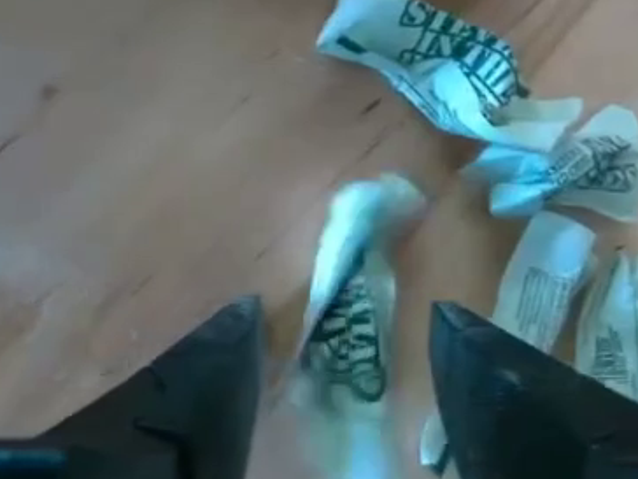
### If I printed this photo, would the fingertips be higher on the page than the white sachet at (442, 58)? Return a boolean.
false

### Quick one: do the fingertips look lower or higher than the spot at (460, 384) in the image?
higher

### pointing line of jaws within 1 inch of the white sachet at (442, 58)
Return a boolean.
false

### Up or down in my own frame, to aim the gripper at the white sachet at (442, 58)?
up

